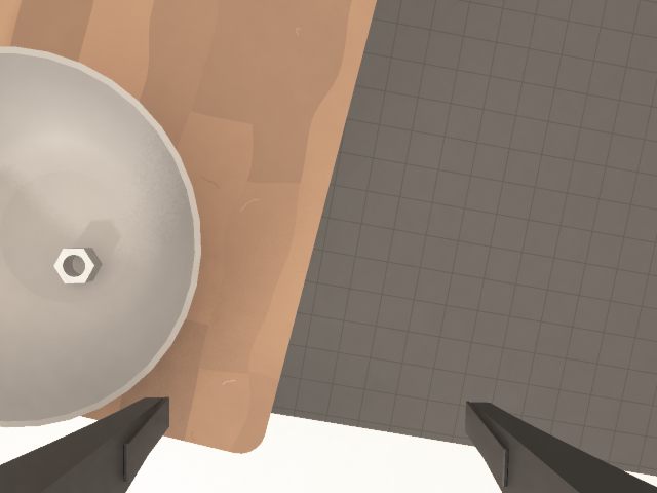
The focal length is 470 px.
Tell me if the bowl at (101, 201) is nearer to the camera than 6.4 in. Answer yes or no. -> No
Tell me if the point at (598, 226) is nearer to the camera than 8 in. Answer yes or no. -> No
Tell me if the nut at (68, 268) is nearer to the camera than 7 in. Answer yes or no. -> No
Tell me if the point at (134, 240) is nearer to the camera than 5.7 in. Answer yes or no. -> No
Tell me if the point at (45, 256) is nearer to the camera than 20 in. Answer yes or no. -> Yes
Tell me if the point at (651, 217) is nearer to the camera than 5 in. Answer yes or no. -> No
